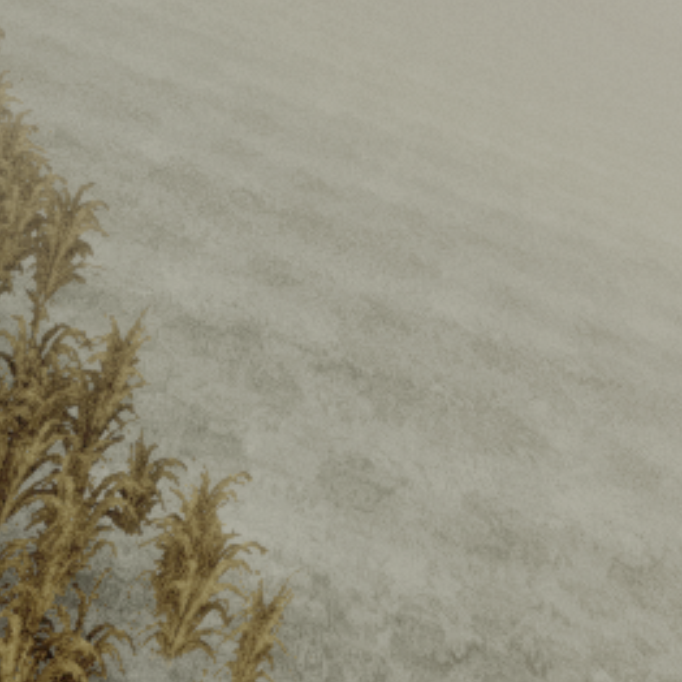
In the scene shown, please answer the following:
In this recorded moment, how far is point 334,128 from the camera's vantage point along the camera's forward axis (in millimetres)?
22700

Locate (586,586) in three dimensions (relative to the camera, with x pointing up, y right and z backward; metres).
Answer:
(-3.28, 3.36, -11.39)

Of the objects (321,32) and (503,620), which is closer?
(503,620)

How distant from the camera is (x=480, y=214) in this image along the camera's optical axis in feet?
68.5

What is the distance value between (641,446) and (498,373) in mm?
2843

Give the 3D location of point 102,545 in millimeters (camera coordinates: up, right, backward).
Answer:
(-1867, -2142, -9139)

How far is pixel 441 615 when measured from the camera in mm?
10430

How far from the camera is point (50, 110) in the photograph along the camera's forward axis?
59.6 ft

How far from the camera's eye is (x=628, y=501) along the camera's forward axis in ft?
42.9

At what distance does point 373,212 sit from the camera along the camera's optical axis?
19.0m

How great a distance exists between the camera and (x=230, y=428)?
475 inches

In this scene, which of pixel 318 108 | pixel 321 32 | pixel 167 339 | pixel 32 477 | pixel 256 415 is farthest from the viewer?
pixel 321 32

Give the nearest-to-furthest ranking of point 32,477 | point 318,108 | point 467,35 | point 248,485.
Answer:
point 32,477, point 248,485, point 318,108, point 467,35

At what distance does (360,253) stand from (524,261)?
4.46 metres

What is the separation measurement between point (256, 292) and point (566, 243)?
9.71 m

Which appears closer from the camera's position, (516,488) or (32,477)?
(32,477)

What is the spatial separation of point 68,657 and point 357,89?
71.0 ft

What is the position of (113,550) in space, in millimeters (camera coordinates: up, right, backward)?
(-1927, -2054, -9168)

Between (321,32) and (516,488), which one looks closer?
(516,488)

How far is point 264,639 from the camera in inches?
336

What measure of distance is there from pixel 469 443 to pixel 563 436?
6.32 ft

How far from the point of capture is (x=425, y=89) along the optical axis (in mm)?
29445
